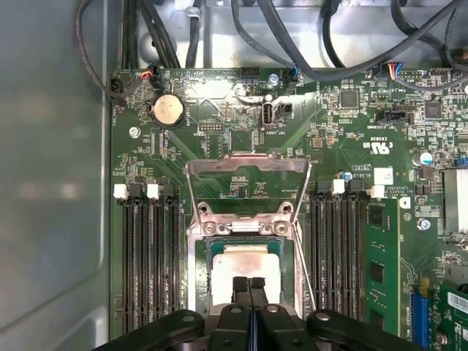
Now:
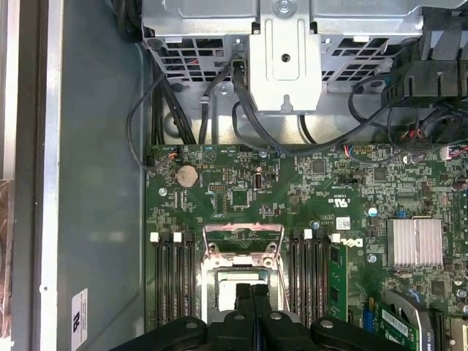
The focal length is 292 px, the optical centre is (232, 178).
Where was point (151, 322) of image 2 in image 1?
[118, 313]
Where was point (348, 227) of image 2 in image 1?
[390, 182]
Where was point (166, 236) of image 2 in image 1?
[136, 190]
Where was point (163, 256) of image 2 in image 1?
[134, 220]
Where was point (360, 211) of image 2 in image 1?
[406, 160]
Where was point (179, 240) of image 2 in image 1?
[155, 195]
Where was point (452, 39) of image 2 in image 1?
out of view
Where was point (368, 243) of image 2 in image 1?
[418, 204]
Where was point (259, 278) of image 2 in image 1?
[269, 250]
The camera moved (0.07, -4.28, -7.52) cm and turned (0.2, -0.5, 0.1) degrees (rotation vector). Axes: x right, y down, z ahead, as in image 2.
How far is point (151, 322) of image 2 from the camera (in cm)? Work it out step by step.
Same point in image 1: (118, 313)
Lens distortion: small
Corrected for the turn = (118, 313) rotated by (-0.2, 0.5, -0.1) degrees = (121, 314)
Parallax in x = 121 - 151 = -30 px
Pixels from centre = 121 - 232 = -111 px
Depth = (focal length * move right - pixels from centre * move ahead) / parallax = (292 * 0.07 - (-111) * (-7.52)) / (-30) = (20.44 - 834.72) / (-30) = -814.28 / (-30) = 27.1 cm
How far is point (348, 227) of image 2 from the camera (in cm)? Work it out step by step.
Same point in image 1: (390, 182)
Lens distortion: small
Corrected for the turn = (390, 182) rotated by (-0.2, 0.5, -0.1) degrees = (393, 183)
Parallax in x = 393 - 348 = 45 px
Pixels from centre = 393 - 232 = 161 px
Depth = (focal length * move right - pixels from centre * move ahead) / parallax = (292 * 0.07 - 161 * (-7.52)) / 45 = (20.44 - (-1210.72)) / 45 = 1231.16 / 45 = 27.4 cm
